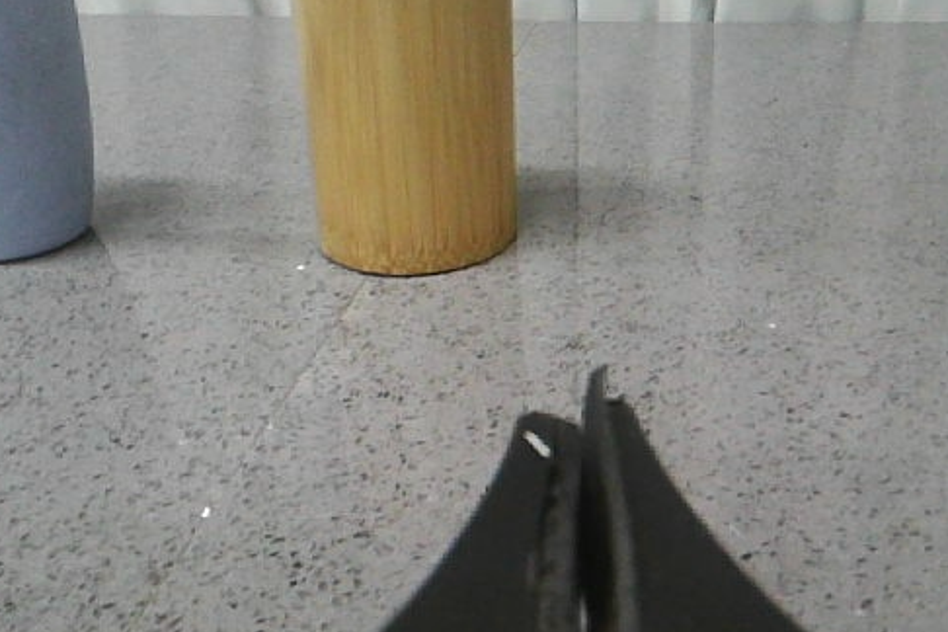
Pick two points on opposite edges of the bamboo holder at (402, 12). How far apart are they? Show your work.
Actual size ≈ 7.4 cm
Edges: (305, 87), (512, 80)
Size in pixels = √((512 − 305)² + (87 − 80)²) = 207 px
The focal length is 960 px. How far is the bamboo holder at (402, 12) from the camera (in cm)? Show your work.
Distance from the camera = focal length × actual size / size in pixels = 960 × 7.4 / 207 = 34.3 cm
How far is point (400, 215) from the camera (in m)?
0.351
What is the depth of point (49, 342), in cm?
32.4
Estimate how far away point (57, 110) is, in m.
0.369
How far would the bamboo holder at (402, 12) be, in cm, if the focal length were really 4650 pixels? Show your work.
Distance from the camera = focal length × actual size / size in pixels = 4650 × 7.4 / 207 = 166.2 cm
